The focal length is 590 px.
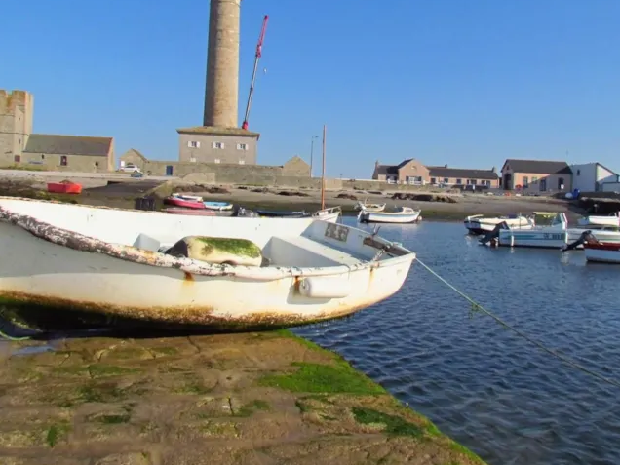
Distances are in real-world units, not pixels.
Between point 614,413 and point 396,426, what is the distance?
4240 millimetres

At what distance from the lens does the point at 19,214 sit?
6.74 metres

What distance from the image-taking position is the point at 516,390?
8.49 metres

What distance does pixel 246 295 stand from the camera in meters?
7.40

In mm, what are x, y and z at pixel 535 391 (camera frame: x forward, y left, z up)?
(8488, -3299, -2317)

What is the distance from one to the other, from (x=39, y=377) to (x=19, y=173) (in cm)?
5991

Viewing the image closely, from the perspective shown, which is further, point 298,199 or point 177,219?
point 298,199

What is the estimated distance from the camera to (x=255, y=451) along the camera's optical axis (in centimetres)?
444

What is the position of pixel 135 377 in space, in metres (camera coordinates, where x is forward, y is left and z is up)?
(6.13, 1.75, -1.45)

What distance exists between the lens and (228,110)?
6782 cm

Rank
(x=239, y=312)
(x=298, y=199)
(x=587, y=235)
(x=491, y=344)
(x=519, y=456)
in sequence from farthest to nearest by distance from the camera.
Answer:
(x=298, y=199) → (x=587, y=235) → (x=491, y=344) → (x=239, y=312) → (x=519, y=456)

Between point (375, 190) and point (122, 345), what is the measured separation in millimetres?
70758

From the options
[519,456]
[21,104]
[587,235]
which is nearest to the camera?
[519,456]

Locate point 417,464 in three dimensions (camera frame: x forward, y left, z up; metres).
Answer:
(4.42, -0.81, -1.72)

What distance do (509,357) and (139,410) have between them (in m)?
7.21

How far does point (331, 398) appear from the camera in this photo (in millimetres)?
5859

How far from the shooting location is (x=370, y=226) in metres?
44.6

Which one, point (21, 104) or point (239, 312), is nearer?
point (239, 312)

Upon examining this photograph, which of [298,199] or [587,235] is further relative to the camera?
[298,199]

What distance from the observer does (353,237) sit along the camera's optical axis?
1121 cm

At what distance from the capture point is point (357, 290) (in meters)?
8.28

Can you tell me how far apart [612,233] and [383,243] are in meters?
25.8

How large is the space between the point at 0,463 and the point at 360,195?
66255 millimetres
